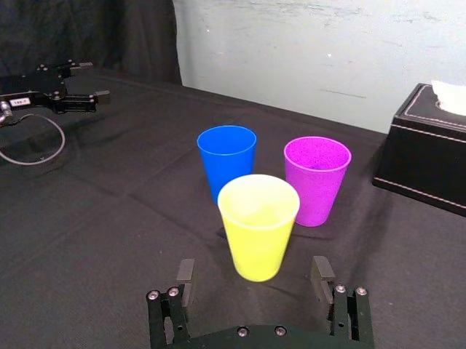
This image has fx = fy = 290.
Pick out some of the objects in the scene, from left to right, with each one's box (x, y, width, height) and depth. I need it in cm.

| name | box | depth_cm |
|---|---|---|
| blue cup | [197, 125, 60, 78] | 35.2 |
| yellow cup | [218, 174, 82, 107] | 27.0 |
| purple cup | [284, 137, 68, 90] | 32.1 |
| black tissue box | [373, 84, 93, 132] | 30.9 |

